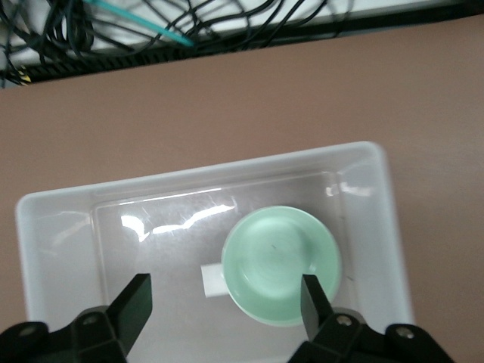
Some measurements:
forward distance from fingertips along the gripper's axis to the white sticker: 17.5 centimetres
the white sticker left or right of hand: Left
